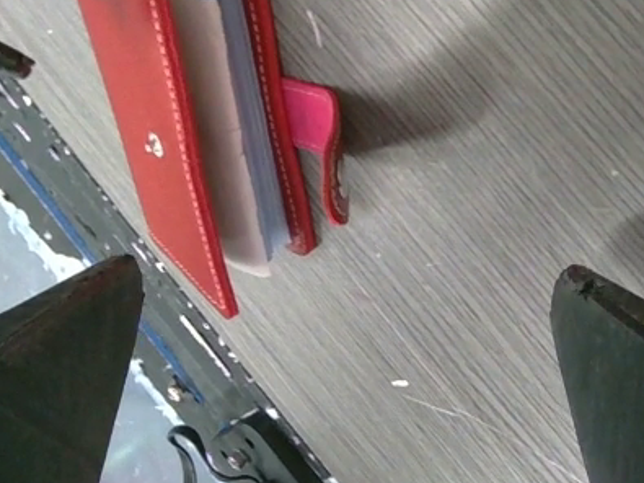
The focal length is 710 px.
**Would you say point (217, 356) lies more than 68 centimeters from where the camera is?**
no

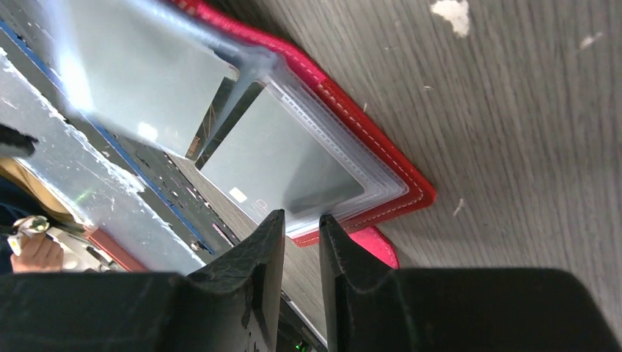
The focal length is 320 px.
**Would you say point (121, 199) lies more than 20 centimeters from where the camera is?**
yes

